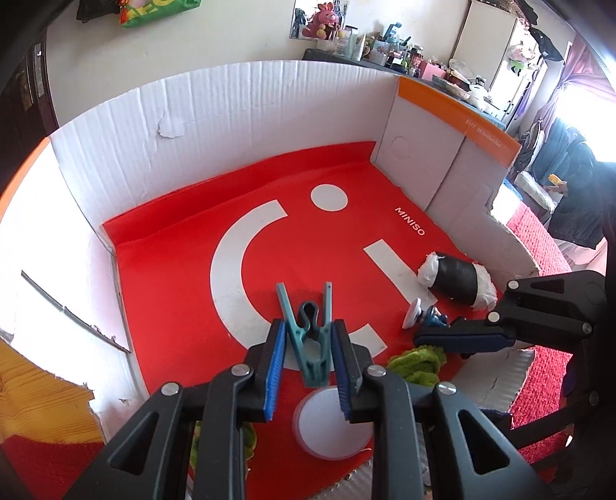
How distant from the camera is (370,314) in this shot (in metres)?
0.142

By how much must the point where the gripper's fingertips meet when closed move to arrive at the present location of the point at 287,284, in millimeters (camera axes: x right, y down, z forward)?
(-13, -24, 16)

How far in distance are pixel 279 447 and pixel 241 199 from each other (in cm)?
17.2

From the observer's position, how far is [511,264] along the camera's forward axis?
144 millimetres

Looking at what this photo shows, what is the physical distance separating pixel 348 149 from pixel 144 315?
0.718ft

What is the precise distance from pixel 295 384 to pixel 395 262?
11.1 centimetres

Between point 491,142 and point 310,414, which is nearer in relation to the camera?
point 310,414

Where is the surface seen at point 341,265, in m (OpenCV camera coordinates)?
(0.023, -0.001, 0.160)

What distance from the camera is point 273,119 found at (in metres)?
0.148

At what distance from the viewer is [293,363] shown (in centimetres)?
11.9

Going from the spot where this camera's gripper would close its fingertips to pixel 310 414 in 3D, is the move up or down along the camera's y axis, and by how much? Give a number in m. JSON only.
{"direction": "down", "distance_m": 0.032}

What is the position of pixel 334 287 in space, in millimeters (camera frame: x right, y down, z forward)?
(17, 13, 150)

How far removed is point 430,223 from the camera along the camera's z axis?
0.196m

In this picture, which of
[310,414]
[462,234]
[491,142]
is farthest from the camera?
[462,234]

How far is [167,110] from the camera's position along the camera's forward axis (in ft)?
0.325

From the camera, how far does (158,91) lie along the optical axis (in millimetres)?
86

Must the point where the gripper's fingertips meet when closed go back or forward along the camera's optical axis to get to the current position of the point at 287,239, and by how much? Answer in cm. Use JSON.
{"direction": "forward", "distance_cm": 3.5}

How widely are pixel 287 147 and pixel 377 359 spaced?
168 millimetres

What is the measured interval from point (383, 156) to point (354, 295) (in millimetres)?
162

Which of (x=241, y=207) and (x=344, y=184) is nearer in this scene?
(x=241, y=207)

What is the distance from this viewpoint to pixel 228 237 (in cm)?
15.9

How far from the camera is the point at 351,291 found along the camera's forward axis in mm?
150

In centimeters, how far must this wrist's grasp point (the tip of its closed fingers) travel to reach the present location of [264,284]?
3.8

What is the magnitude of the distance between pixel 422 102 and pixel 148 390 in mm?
290

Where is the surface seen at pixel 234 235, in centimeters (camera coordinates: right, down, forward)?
(-5.2, -2.2, 16.1)

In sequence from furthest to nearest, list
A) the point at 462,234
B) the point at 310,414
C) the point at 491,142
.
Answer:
the point at 462,234, the point at 491,142, the point at 310,414
